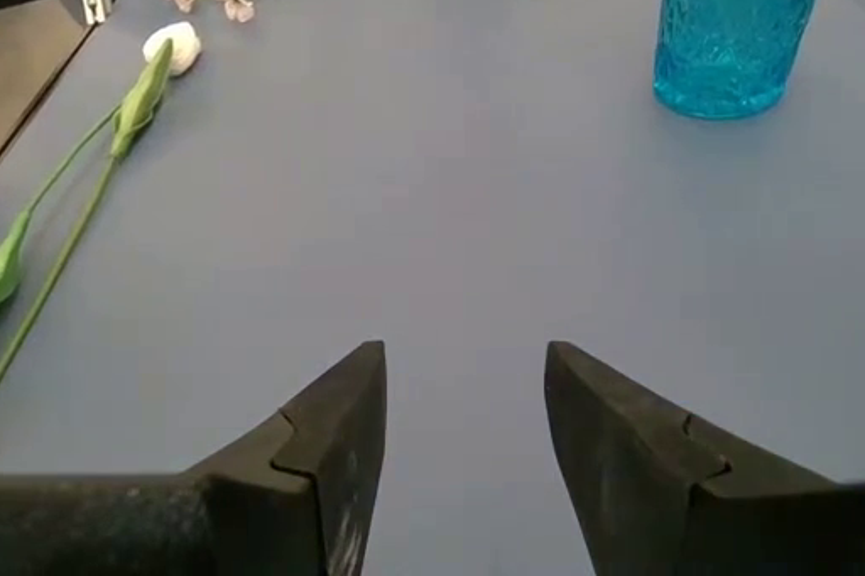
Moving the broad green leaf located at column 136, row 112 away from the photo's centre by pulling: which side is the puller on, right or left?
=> left
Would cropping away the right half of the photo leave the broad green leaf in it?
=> yes
